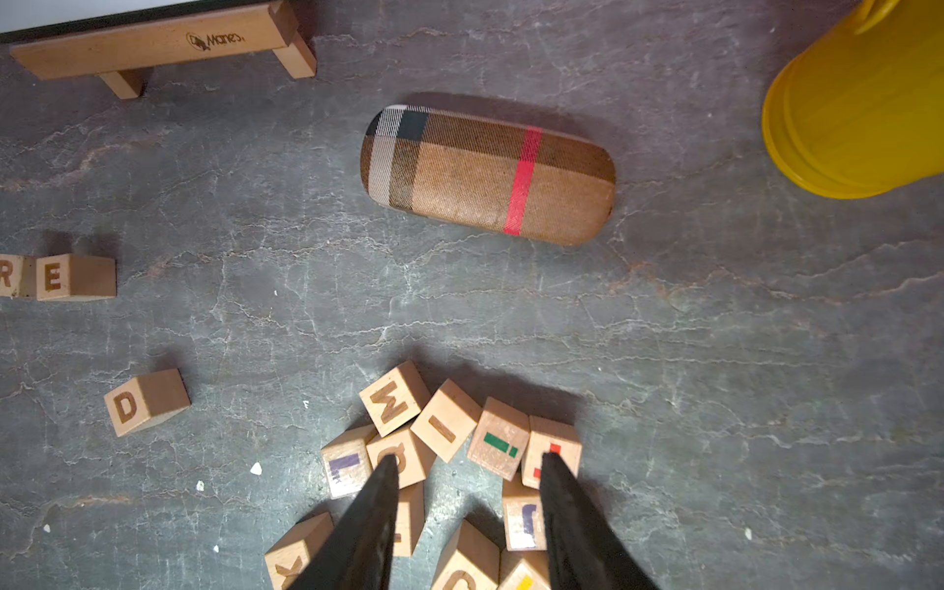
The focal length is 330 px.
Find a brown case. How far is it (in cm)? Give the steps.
Location: (522, 181)
Edges: (362, 149), (613, 198)
Apparent size = sqrt((613 - 362)^2 + (198 - 149)^2) = 256 px
Real size: about 15.8 cm
Distance = focal length * real size / apparent size = 330 * 15.8 / 256 = 20.4 cm
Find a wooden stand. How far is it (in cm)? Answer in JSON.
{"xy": [109, 54], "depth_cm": 22.0}
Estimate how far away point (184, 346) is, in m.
0.26
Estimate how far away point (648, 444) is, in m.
0.21
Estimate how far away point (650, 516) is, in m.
0.21
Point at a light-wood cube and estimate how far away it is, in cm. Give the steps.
Location: (152, 398)
Edges: (138, 376), (155, 425)
Apparent size = sqrt((155 - 138)^2 + (425 - 376)^2) = 52 px
Real size: about 3.5 cm
Distance = focal length * real size / apparent size = 330 * 3.5 / 52 = 22.2 cm
